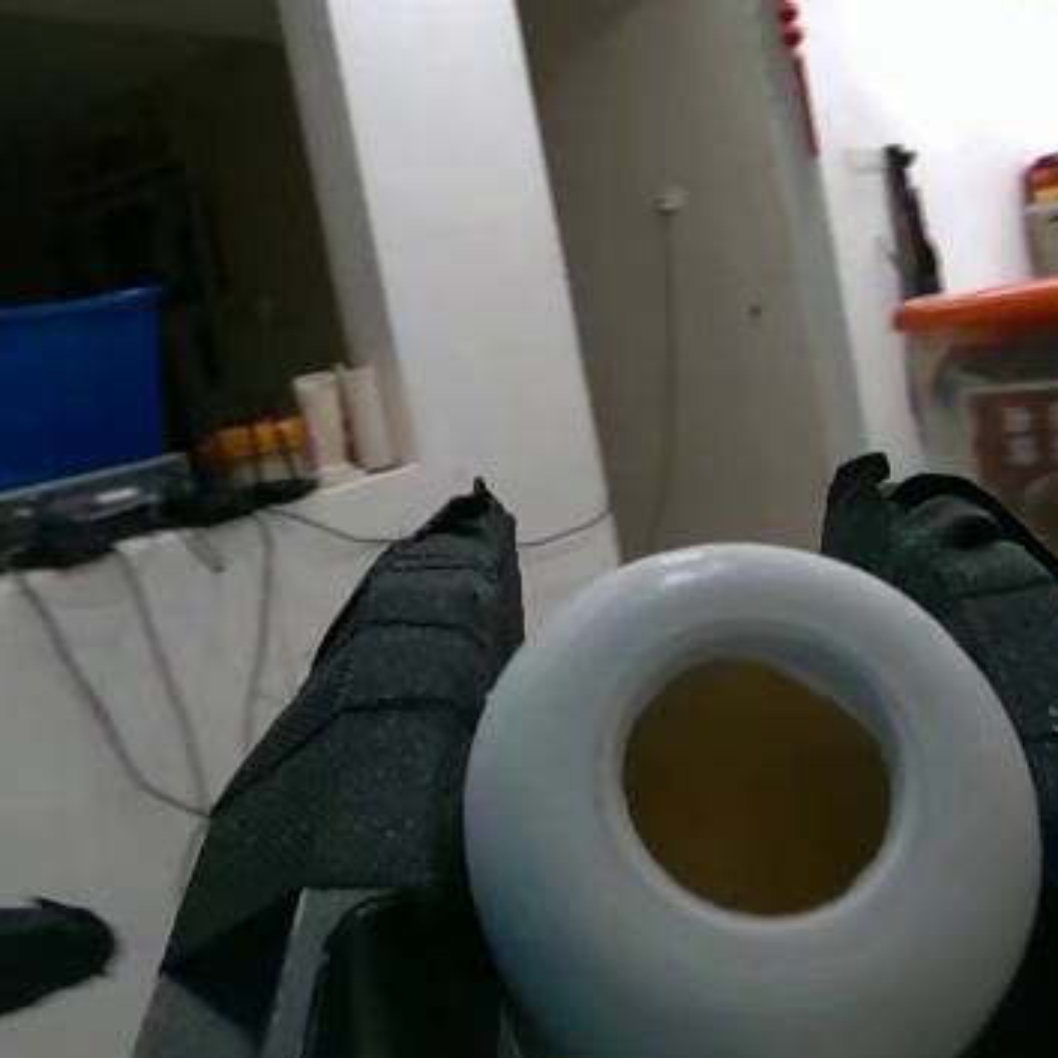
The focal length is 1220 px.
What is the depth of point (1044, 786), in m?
0.062
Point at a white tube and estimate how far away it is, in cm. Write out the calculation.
Pixel: (753, 834)
Endpoints: (466, 834), (1038, 834)
Apparent size = 1038 − 466 = 572 px
Physical size ≈ 2.9 cm
Depth = focal length × physical size ÷ apparent size = 1220 × 2.9 ÷ 572 = 6.2 cm
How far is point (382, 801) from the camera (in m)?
0.062
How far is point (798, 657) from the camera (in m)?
0.065
